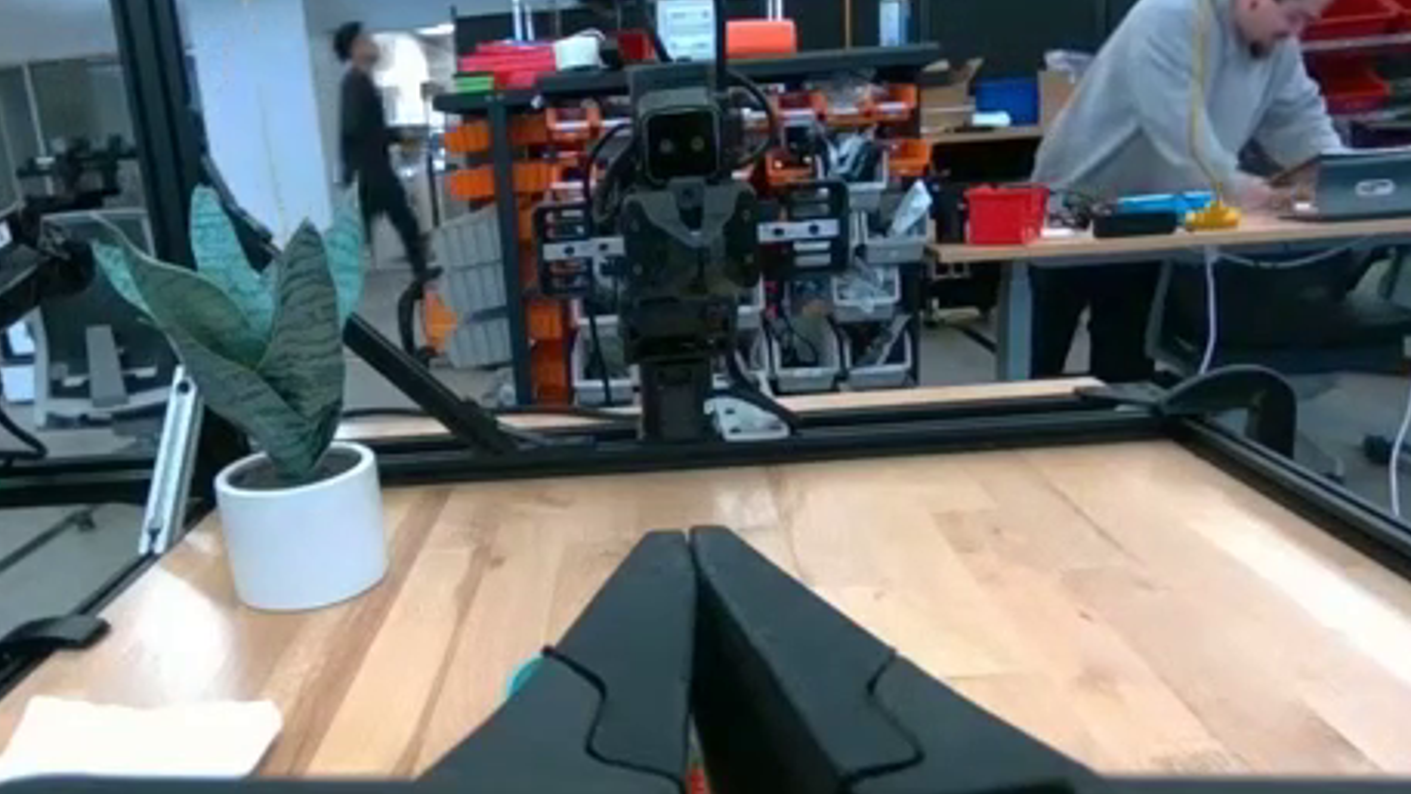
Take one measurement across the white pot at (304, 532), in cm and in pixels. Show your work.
Physical span ≈ 8.9 cm
Edges: (226, 540), (381, 516)
Span in pixels = √((381 − 226)² + (540 − 516)²) = 157 px
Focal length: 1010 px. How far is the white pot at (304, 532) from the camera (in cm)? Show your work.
Distance from the camera = focal length × physical span / span in pixels = 1010 × 8.9 / 157 = 57.3 cm
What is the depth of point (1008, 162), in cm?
370.6
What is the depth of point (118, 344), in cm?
317.5
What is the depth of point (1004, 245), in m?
2.311
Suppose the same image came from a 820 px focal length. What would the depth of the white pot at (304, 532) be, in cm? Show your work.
Distance from the camera = focal length × physical span / span in pixels = 820 × 8.9 / 157 = 46.5 cm
